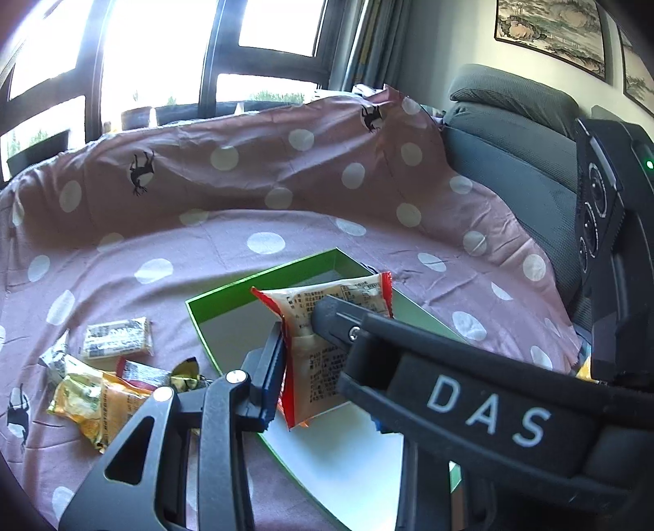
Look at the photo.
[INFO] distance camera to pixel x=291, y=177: 21.8 in
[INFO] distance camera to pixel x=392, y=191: 25.2 in
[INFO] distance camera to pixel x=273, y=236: 18.0 in
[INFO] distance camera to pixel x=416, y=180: 25.5 in
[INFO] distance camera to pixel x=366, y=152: 23.4 in
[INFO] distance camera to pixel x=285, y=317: 4.3 in
